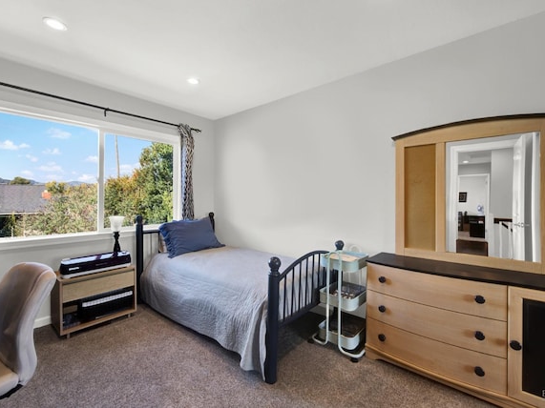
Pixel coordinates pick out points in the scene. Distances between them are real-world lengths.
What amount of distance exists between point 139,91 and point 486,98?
3381 millimetres

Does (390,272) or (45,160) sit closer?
(390,272)

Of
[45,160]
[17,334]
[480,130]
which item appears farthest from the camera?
[45,160]

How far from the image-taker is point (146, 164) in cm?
345

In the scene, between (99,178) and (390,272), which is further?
(99,178)

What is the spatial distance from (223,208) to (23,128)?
2.33 metres

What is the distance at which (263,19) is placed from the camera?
72.5 inches

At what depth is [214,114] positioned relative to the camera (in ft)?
12.6

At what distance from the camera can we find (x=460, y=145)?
207cm

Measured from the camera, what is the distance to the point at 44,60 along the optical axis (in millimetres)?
2349

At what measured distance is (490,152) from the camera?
1.96 metres

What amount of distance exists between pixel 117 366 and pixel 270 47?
2.79m

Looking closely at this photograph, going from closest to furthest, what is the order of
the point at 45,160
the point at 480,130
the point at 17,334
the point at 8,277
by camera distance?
the point at 17,334, the point at 8,277, the point at 480,130, the point at 45,160

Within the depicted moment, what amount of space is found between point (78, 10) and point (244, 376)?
9.12 feet

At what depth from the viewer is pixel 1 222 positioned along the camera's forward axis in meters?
2.41

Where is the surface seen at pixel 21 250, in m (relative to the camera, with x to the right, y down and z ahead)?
(-2.36, 0.43, 2.44)

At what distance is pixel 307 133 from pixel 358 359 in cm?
224

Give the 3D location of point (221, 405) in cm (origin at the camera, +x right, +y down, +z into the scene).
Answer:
(-32, 126, 164)

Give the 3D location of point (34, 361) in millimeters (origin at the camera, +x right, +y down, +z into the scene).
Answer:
(-1154, 766, 1261)

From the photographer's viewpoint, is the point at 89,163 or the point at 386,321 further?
the point at 89,163

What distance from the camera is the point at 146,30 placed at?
1.94 meters

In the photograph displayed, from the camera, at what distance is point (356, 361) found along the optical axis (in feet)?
6.81

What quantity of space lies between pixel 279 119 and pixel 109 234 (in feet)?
7.93
